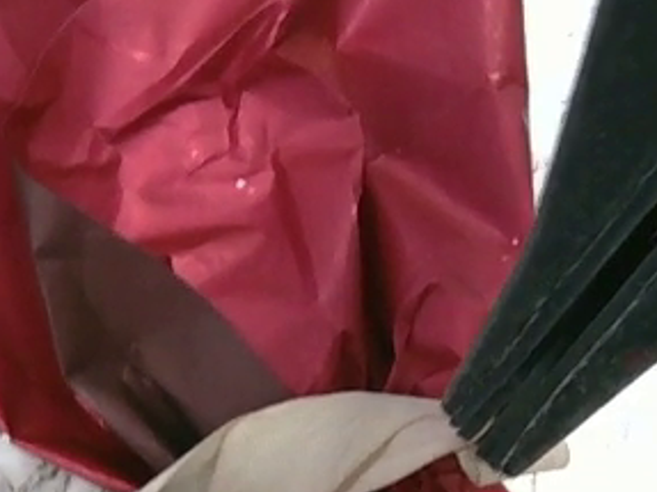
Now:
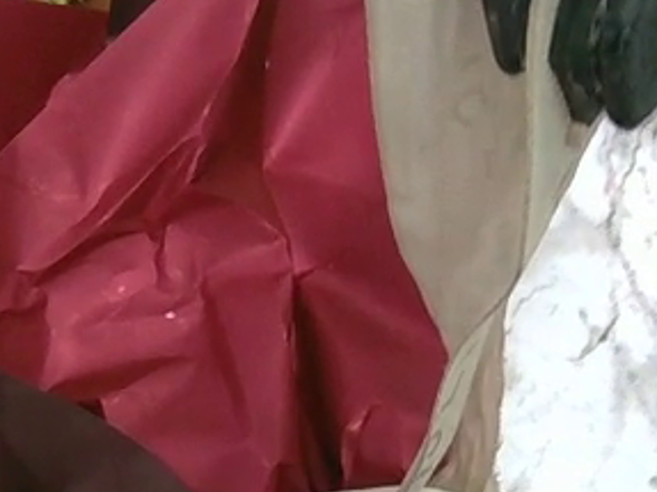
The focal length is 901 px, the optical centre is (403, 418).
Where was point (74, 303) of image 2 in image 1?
[147, 163]
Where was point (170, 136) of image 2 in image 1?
[256, 0]
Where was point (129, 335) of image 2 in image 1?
[199, 198]
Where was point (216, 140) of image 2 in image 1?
[300, 10]
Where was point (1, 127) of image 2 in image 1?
out of view
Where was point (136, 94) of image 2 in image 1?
out of view
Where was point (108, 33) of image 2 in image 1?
out of view
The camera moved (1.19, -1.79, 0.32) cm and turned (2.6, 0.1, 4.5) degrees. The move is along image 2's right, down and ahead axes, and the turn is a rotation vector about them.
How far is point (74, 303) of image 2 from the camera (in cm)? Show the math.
In image 1: (147, 163)
Lens distortion: small
Corrected for the turn = (147, 163) rotated by (-2.6, -0.1, -4.5) degrees = (131, 227)
Shift in y = 227 - 303 = -76 px
Pixels from centre = 227 - 418 = -191 px
Depth = (focal length × move down - pixels from centre × move ahead) / shift = (901 × (-1.79) - (-191) × 0.32) / (-76) = (-1612.79 - (-61.12)) / (-76) = -1551.67 / (-76) = 20.4 cm
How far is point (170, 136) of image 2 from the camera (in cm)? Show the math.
In image 1: (256, 0)
Lens distortion: small
Corrected for the turn = (256, 0) rotated by (-2.6, -0.1, -4.5) degrees = (227, 61)
Shift in y = 61 - 136 = -75 px
Pixels from centre = 61 - 418 = -357 px
Depth = (focal length × move down - pixels from centre × move ahead) / shift = (901 × (-1.79) - (-357) × 0.32) / (-75) = (-1612.79 - (-114.24)) / (-75) = -1498.55 / (-75) = 20.0 cm
